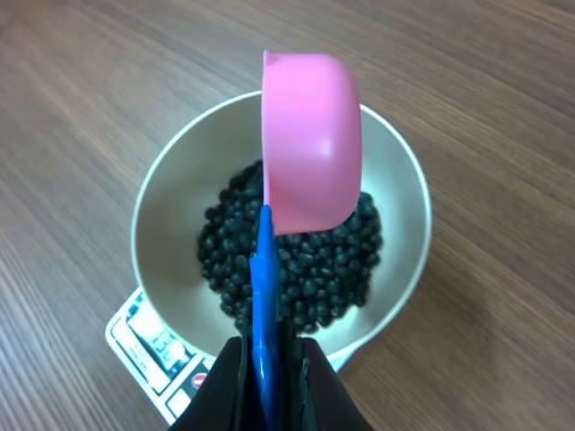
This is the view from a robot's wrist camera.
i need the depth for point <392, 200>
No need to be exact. about 24 centimeters
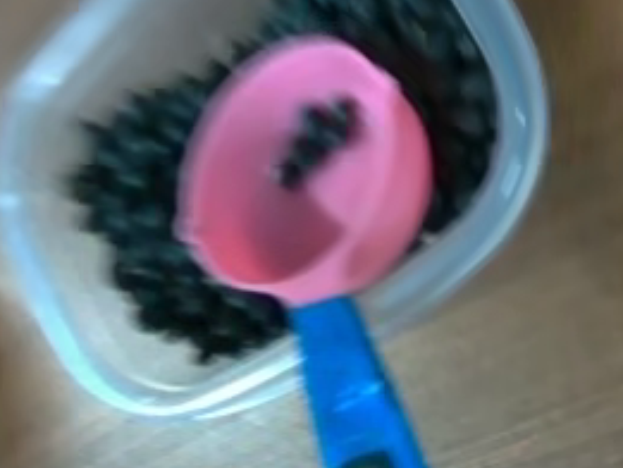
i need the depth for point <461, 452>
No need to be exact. about 26 centimeters
